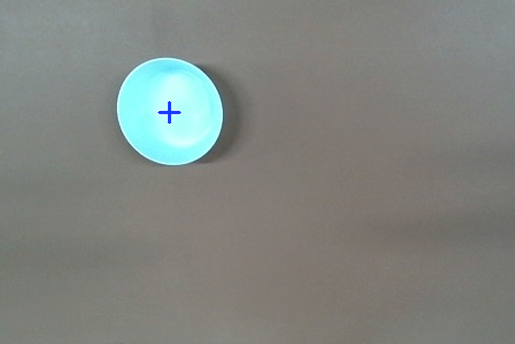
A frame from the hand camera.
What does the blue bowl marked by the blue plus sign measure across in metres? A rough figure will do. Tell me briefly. About 0.12 m.
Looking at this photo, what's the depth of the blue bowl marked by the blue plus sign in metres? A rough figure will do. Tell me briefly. 0.54 m or so.
